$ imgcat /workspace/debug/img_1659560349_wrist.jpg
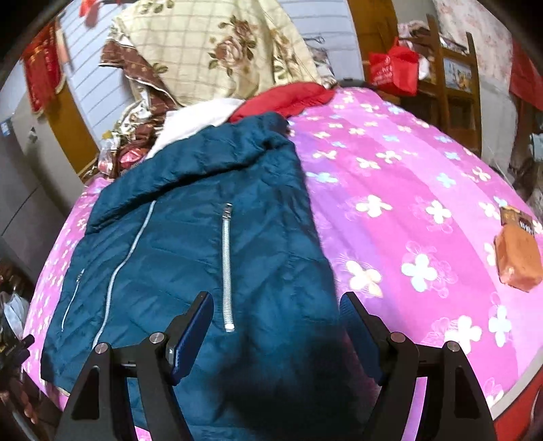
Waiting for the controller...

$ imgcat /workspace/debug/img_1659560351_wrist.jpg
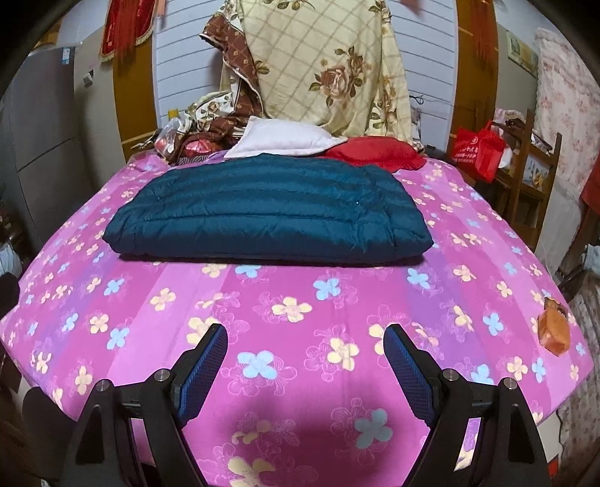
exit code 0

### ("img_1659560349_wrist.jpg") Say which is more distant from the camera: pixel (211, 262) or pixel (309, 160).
pixel (309, 160)

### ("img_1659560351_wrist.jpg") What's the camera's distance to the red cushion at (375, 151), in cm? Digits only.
67.4

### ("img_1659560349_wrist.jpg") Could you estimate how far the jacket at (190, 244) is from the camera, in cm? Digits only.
22.9

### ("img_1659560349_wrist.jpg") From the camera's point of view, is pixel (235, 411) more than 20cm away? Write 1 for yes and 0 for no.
0

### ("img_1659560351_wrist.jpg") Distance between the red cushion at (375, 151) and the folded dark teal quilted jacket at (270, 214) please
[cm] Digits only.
56.1

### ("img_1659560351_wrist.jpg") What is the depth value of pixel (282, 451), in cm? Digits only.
15.3

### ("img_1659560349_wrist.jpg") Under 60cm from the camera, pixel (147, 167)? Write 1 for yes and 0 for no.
1

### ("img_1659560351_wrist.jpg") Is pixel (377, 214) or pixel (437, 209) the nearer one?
pixel (377, 214)

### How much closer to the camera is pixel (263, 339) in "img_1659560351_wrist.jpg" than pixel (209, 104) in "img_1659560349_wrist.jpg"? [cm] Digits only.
45.8

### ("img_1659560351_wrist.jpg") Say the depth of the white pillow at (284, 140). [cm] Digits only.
73.5

